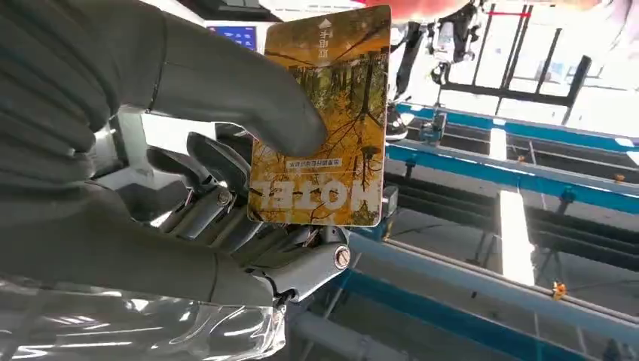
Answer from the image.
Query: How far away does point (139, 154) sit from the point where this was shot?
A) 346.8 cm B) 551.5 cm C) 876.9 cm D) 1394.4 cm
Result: A) 346.8 cm
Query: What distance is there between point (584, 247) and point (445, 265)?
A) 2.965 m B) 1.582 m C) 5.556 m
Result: B) 1.582 m
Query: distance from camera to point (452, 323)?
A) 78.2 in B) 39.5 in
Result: A) 78.2 in
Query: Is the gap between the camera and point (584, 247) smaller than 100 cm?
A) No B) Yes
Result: A) No
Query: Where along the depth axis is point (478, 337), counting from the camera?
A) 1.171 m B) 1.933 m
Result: B) 1.933 m
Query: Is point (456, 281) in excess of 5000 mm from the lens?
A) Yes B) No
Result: B) No
